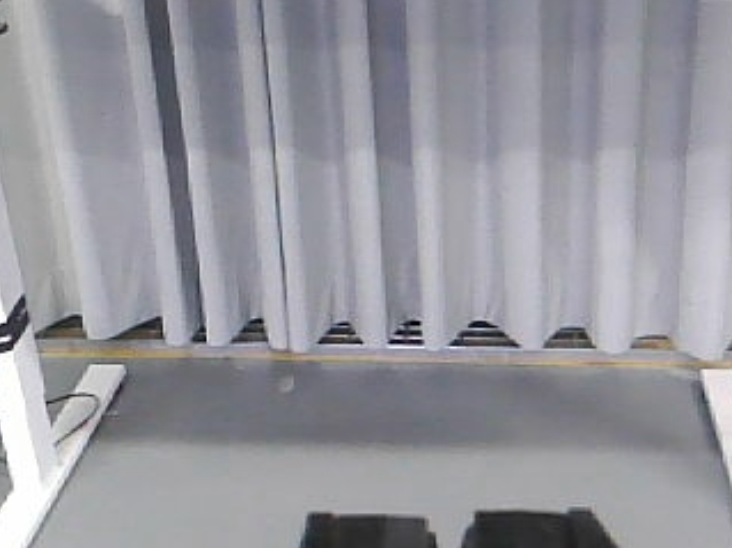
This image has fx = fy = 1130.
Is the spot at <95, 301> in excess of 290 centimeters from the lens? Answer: no
